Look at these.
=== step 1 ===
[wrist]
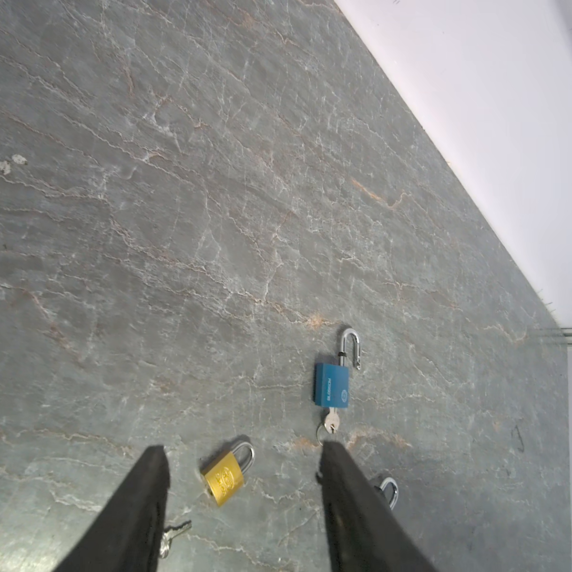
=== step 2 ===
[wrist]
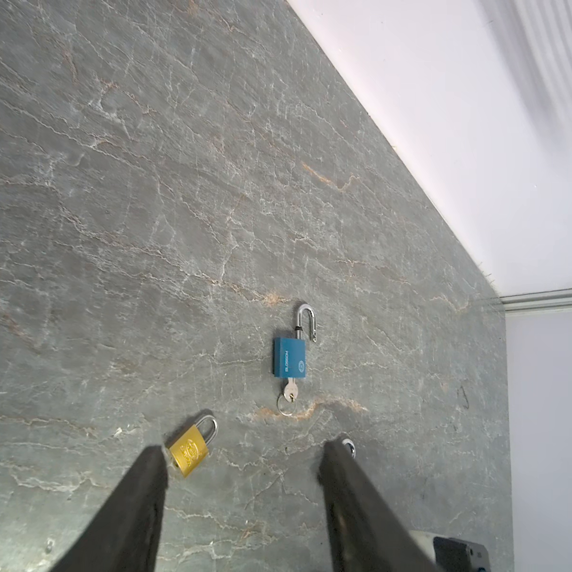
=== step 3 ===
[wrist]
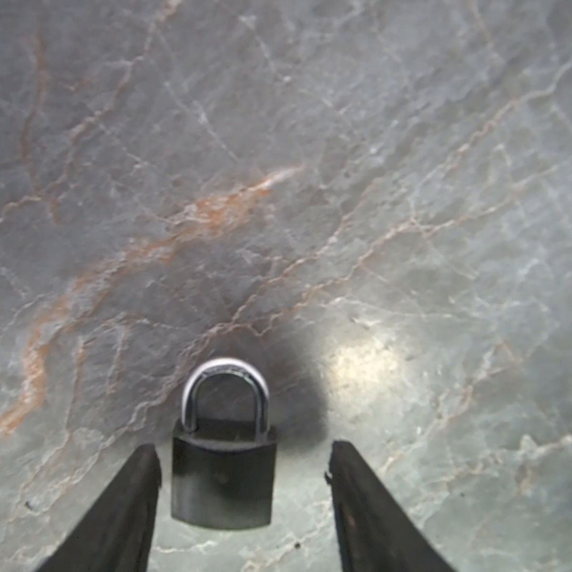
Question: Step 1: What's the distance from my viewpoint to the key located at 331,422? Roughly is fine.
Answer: Looks like 288 mm.

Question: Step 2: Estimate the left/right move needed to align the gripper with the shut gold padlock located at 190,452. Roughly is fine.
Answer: Close to 33 mm left.

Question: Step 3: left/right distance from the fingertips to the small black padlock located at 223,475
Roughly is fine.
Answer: 4 mm left, roughly.

